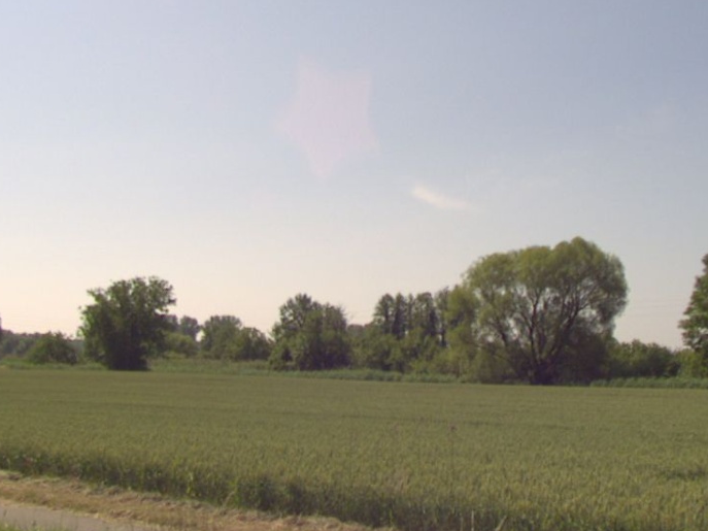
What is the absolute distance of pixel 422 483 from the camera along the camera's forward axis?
11512 mm

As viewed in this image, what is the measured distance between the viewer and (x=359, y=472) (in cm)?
1184

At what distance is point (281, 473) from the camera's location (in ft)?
41.9

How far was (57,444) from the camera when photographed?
16954 mm

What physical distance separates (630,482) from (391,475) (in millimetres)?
2842

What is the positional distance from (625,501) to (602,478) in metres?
2.82

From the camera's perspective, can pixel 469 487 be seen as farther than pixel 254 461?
No

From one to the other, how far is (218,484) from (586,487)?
4554mm

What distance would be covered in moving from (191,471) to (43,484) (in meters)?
2.26

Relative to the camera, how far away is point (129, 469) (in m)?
13.7

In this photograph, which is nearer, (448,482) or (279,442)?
(448,482)

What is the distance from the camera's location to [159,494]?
13.2 m

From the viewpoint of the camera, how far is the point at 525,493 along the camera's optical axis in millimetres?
10789

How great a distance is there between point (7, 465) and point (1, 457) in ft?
0.60

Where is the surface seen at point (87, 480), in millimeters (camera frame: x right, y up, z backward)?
(-3811, -2988, -14370)

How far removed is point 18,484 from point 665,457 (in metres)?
10.6

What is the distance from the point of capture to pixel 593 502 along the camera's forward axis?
33.1ft

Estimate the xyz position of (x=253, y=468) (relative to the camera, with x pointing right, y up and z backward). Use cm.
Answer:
(-133, -260, -1333)

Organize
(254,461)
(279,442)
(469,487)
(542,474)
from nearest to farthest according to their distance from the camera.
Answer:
(469,487) < (542,474) < (254,461) < (279,442)

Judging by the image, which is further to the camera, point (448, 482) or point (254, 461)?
point (254, 461)

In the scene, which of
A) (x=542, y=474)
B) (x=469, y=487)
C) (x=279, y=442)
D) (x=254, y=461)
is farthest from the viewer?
(x=279, y=442)

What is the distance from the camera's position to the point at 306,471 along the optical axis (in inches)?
505

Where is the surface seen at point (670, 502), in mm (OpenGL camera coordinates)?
(3076, -2251, -10025)
